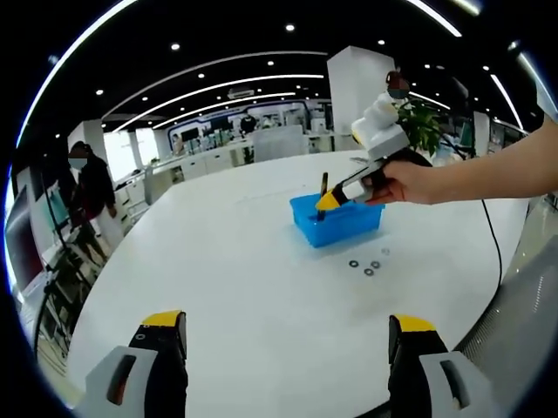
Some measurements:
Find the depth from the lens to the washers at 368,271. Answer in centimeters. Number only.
26.4

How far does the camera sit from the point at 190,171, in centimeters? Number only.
233.3

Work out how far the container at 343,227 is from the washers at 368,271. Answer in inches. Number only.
3.7

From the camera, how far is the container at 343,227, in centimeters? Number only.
32.3

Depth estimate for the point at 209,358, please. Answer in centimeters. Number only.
16.8

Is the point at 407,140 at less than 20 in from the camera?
Yes.

